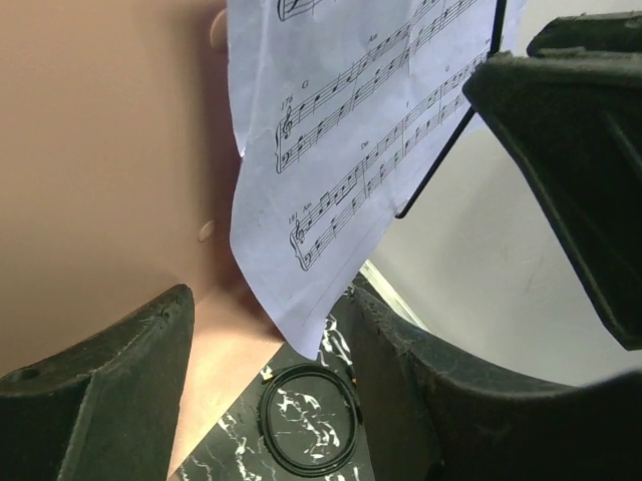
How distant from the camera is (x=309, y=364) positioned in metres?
0.623

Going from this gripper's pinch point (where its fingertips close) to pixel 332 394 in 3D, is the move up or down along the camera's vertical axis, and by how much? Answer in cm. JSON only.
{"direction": "down", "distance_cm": 20.0}

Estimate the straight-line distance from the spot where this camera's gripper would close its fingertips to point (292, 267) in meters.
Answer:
0.019

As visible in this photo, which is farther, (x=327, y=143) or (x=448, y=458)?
(x=327, y=143)

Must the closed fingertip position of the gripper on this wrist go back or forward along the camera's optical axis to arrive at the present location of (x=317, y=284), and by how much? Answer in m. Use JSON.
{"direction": "forward", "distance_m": 0.033}

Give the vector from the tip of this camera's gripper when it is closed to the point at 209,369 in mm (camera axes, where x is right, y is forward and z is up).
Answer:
(-24, 12, -30)

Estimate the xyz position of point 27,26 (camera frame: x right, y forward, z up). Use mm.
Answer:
(-44, 60, 32)

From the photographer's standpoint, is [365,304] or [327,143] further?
[327,143]

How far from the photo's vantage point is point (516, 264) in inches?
24.45

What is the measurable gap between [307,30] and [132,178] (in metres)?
0.062

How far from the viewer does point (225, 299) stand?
17.5cm

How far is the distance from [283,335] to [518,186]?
497 mm

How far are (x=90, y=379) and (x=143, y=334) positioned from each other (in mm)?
27

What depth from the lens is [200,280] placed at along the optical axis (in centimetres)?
15.8

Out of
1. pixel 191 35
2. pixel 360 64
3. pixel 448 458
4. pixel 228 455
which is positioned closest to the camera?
pixel 448 458

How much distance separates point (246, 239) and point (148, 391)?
0.190 ft

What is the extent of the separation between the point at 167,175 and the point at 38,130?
3.9 cm

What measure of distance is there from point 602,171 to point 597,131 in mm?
10

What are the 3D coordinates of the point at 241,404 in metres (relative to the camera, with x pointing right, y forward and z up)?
(-0.106, 0.565, -0.218)

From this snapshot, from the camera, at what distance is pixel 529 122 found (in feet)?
0.400

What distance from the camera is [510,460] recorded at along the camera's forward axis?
55mm

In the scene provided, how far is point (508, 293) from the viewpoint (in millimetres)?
650

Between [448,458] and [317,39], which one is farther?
[317,39]

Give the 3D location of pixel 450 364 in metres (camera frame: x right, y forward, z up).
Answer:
(0.025, 0.086, -0.024)

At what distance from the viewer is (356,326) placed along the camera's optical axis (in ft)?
0.428

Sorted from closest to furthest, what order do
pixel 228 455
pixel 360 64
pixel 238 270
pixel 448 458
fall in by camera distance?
pixel 448 458 → pixel 360 64 → pixel 238 270 → pixel 228 455

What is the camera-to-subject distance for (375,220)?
21.0 cm
